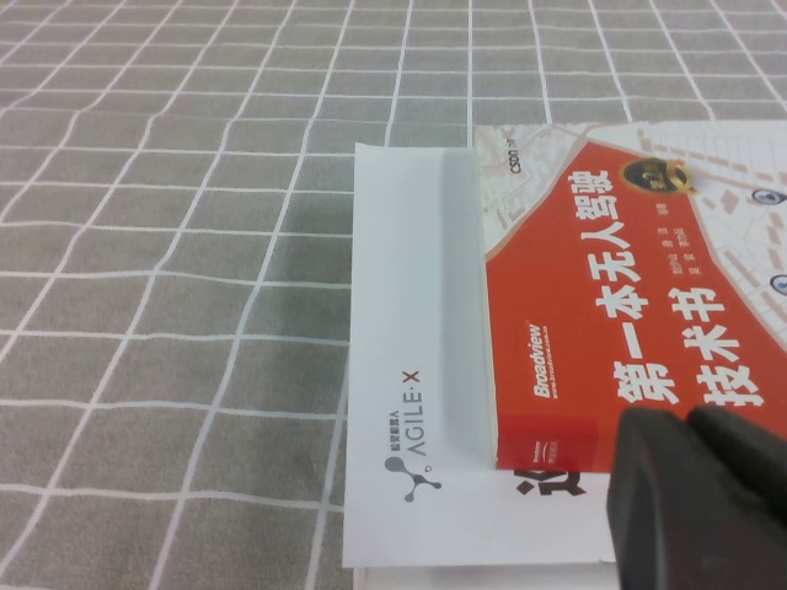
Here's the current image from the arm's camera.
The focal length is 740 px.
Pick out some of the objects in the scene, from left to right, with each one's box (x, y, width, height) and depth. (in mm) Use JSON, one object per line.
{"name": "white cardboard box", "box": [344, 145, 270, 431], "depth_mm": 202}
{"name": "red and white book", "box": [476, 122, 311, 350], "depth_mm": 247}

